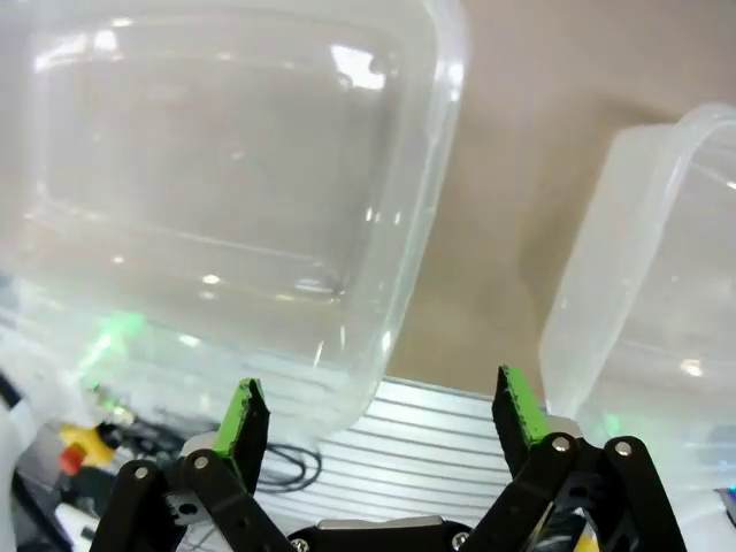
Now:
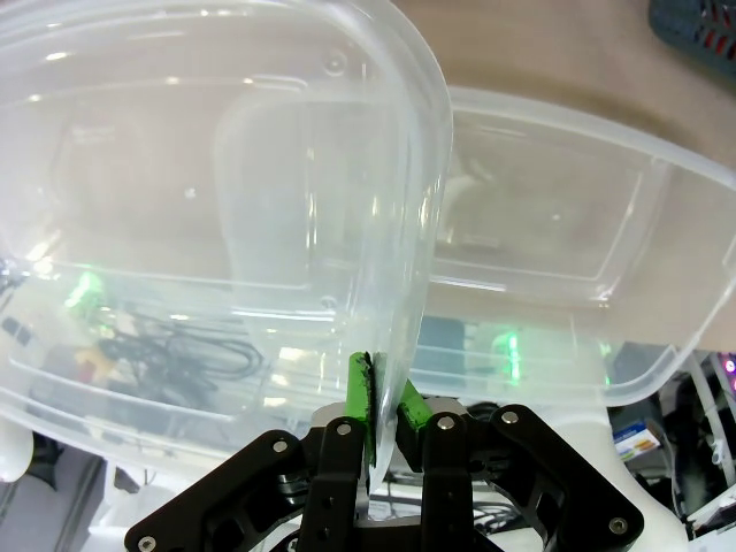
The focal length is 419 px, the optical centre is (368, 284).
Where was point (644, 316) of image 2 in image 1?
out of view
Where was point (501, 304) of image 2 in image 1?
[693, 397]
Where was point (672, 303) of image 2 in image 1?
out of view
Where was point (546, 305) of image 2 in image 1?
[722, 395]
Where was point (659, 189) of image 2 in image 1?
out of view
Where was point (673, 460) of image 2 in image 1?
out of view
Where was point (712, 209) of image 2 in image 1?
out of view
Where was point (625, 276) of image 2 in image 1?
out of view
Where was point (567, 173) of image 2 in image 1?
out of view
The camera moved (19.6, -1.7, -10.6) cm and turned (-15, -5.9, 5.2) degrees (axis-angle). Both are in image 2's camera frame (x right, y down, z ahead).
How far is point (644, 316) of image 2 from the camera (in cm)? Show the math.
In image 1: out of view, so can't triangulate
Depth ≈ 35.4 cm
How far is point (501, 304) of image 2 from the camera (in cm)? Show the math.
In image 1: (693, 397)
Lens distortion: too large to triangulate
Depth ≈ 36.6 cm
